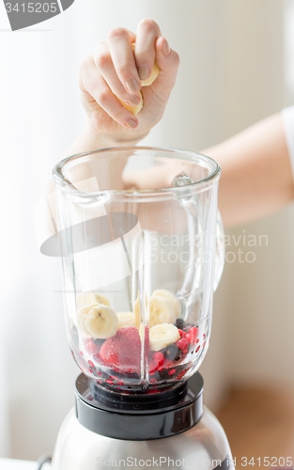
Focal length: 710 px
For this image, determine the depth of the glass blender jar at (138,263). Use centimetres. 60.8 centimetres
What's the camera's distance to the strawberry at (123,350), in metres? 0.598 metres
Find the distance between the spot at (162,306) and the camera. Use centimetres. 61.4 centimetres
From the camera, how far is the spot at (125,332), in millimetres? 601 millimetres
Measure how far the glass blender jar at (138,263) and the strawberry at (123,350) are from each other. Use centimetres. 7.4 centimetres
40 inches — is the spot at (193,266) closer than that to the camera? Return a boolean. true
